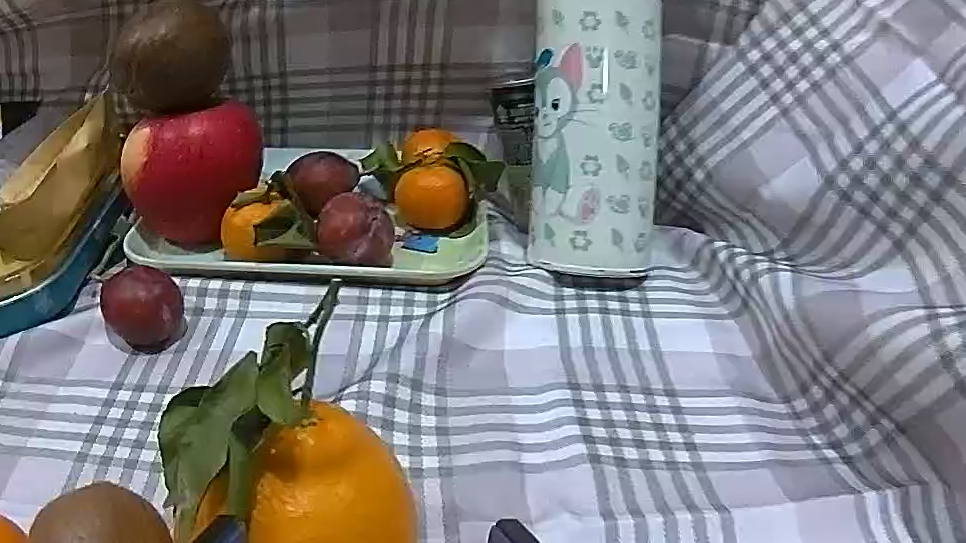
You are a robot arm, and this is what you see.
Input: To pick up the plum at 354,225, how wide is it across?
(a) 0.055 m
(b) 0.037 m
Output: b
Input: Please give distance of the dark round fruit at 143,306 from the plum at 354,225.
(a) 0.104 m
(b) 0.048 m
Output: a
Input: Seen from the camera, which is farther off, the brown kiwi at 98,523 or the dark round fruit at 143,306?
(a) the dark round fruit
(b) the brown kiwi
Output: a
